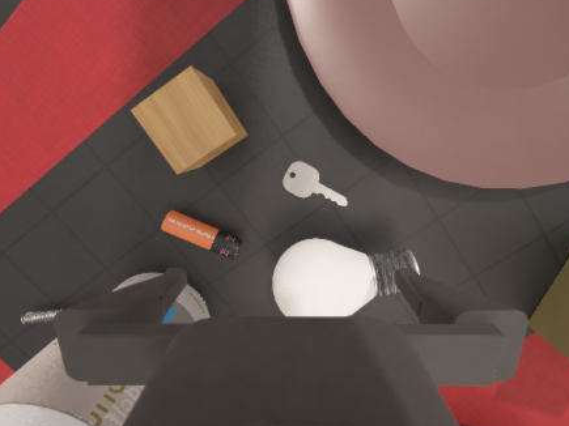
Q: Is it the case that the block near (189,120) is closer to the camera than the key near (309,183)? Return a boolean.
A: true
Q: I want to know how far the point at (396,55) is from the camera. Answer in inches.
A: That's 6.3 in.
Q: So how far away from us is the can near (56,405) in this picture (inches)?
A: The can near (56,405) sits about 4.2 in away.
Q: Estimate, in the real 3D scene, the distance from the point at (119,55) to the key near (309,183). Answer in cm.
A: roughly 13.6 cm
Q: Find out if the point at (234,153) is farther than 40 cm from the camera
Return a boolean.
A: false
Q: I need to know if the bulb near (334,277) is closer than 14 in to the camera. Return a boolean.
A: true
